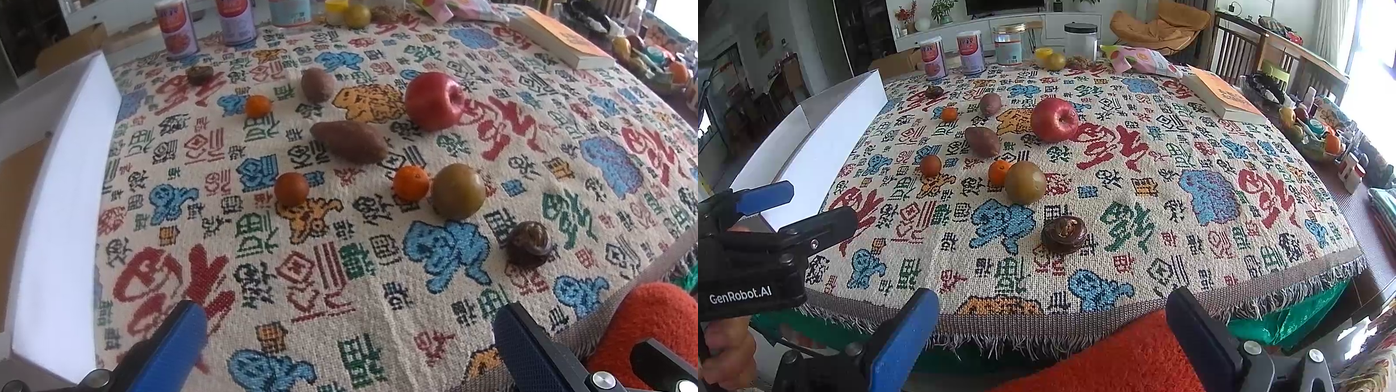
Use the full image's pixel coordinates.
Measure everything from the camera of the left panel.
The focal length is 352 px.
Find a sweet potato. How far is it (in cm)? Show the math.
Position in the image: (347, 141)
Opposite edges: (342, 158), (357, 121)
Apparent size = √((357 − 342)² + (158 − 121)²) = 40 px
Actual size ≈ 4.1 cm
Depth = focal length × actual size ÷ apparent size = 352 × 4.1 ÷ 40 = 36.1 cm
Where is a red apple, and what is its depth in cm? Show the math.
Position in the image: (434, 100)
Opposite edges: (413, 79), (455, 124)
Apparent size = √((455 − 413)² + (124 − 79)²) = 62 px
Actual size ≈ 6.7 cm
Depth = focal length × actual size ÷ apparent size = 352 × 6.7 ÷ 62 = 38.0 cm
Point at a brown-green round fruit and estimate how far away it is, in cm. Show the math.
Position in the image: (458, 190)
Opposite edges: (444, 166), (469, 217)
Apparent size = √((469 − 444)² + (217 − 166)²) = 57 px
Actual size ≈ 5.0 cm
Depth = focal length × actual size ÷ apparent size = 352 × 5.0 ÷ 57 = 30.9 cm
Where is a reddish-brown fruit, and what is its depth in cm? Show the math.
Position in the image: (290, 189)
Opposite edges: (274, 196), (307, 182)
Apparent size = √((307 − 274)² + (196 − 182)²) = 36 px
Actual size ≈ 3.3 cm
Depth = focal length × actual size ÷ apparent size = 352 × 3.3 ÷ 36 = 32.3 cm
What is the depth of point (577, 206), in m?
0.312
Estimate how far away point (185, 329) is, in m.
0.096
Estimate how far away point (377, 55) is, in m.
0.530
